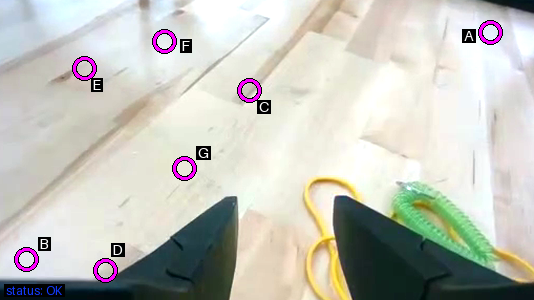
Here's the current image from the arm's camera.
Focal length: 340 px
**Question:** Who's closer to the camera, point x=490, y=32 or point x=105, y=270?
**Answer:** point x=105, y=270

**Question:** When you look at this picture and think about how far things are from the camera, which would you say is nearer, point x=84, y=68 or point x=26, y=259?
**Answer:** point x=26, y=259

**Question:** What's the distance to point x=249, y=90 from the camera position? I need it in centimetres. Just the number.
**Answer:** 26.3

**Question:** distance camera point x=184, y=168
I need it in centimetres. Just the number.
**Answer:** 19.8

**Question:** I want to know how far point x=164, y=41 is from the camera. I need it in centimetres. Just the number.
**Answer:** 30.1

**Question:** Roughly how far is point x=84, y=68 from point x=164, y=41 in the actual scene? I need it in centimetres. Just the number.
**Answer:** 7.4

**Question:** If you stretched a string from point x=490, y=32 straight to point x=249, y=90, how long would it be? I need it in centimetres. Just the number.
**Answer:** 34.2

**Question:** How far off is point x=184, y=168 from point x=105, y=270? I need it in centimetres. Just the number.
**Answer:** 7.0

